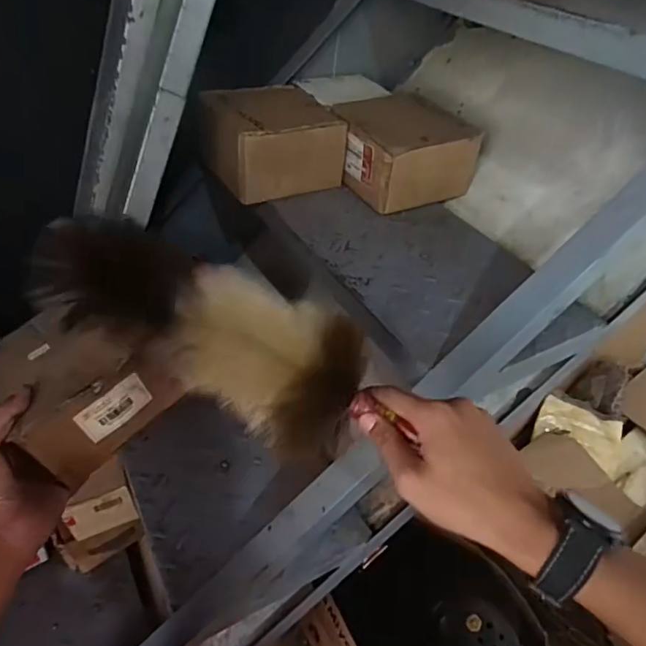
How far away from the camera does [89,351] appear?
0.471 metres

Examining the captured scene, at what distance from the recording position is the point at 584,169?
71.4cm

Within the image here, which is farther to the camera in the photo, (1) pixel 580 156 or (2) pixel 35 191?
(2) pixel 35 191

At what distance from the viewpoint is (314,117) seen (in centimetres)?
77.9

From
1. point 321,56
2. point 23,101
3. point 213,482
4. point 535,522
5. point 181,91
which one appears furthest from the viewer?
point 23,101

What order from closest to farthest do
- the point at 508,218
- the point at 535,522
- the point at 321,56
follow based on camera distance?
the point at 535,522 → the point at 508,218 → the point at 321,56

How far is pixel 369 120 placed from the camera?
737 mm

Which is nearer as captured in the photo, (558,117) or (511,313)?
(511,313)

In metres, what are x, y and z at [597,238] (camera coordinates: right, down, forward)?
(0.253, -0.078, 0.460)

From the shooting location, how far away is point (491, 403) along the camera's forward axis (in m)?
0.652

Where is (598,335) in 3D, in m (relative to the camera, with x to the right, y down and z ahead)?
(0.333, 0.016, 0.599)

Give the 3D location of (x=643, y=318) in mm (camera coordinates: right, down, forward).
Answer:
(734, -9, 1139)

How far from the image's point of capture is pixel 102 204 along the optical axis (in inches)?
27.67

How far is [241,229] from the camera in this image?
99.0 cm

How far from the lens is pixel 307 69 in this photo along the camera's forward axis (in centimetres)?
86.9

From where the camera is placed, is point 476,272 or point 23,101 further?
point 23,101

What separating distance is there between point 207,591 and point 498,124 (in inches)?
31.94

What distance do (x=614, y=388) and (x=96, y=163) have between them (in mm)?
1019

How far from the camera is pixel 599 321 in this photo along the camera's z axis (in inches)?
23.53

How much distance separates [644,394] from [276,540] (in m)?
0.991

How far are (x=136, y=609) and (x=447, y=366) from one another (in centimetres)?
67.4

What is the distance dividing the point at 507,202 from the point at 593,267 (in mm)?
330

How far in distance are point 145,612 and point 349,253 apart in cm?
65.9
